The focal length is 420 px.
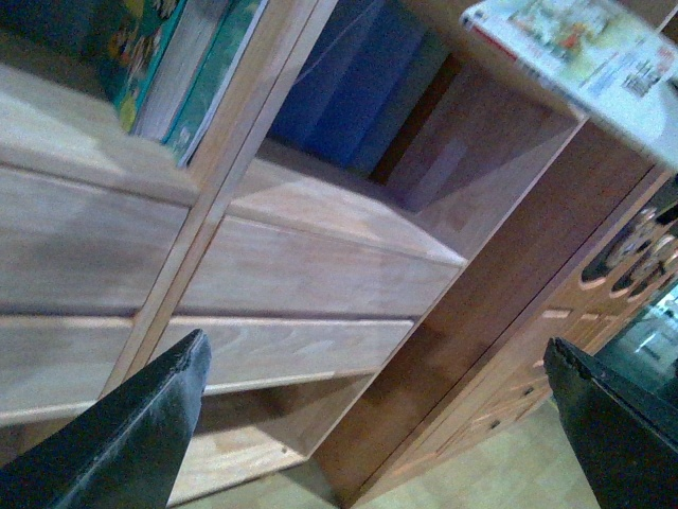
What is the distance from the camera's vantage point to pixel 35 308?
15.34 inches

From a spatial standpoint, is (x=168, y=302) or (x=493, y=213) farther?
(x=493, y=213)

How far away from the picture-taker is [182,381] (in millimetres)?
85

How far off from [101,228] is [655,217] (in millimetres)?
1065

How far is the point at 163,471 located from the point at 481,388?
1099 millimetres

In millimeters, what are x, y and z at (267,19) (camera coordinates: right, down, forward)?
(-61, -208, 363)

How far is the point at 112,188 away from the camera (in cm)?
35.2

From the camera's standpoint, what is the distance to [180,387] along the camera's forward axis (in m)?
0.085

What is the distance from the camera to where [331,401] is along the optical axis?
1010 millimetres

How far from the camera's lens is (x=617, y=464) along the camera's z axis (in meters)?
0.079

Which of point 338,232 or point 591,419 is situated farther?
point 338,232

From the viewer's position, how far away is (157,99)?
420 mm

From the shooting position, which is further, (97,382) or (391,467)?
(391,467)

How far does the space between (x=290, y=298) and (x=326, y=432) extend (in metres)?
0.564

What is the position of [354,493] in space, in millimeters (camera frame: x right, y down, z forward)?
(42, 618, 1114)

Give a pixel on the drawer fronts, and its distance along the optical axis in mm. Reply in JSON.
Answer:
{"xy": [307, 282], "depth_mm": 587}

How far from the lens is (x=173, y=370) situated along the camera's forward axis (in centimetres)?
8.3

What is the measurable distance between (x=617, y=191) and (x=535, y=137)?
0.201 m
